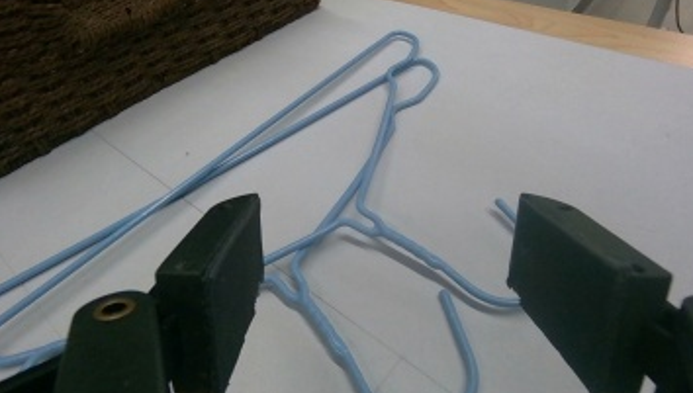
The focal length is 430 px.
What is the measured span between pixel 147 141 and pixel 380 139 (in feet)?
0.548

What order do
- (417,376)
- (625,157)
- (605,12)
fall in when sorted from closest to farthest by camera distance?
(417,376)
(625,157)
(605,12)

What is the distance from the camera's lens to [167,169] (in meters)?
0.282

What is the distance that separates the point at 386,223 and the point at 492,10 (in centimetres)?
32.3

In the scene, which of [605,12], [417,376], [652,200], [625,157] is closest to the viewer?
[417,376]

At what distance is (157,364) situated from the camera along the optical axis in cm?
5.5

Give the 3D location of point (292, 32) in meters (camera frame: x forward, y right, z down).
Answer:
(0.404, -0.051, -0.155)

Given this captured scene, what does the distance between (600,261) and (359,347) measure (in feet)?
0.428

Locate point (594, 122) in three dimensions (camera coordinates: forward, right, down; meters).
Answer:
(0.272, 0.159, -0.048)

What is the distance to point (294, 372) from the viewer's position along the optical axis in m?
0.179

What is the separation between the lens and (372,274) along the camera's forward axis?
0.209 metres

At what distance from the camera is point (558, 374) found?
166mm

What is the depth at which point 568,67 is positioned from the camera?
1.047 feet

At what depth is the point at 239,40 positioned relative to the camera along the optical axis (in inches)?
15.13

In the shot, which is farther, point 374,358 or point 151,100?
point 151,100

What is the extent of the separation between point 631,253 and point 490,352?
0.387 ft

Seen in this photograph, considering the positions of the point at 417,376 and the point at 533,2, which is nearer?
the point at 417,376

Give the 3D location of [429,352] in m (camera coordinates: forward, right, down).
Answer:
(0.179, 0.035, 0.066)

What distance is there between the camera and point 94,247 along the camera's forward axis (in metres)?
0.237

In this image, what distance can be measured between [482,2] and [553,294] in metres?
0.448

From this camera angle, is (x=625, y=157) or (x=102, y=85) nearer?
(x=625, y=157)

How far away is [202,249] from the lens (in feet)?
0.249

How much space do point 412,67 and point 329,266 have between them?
0.645 ft
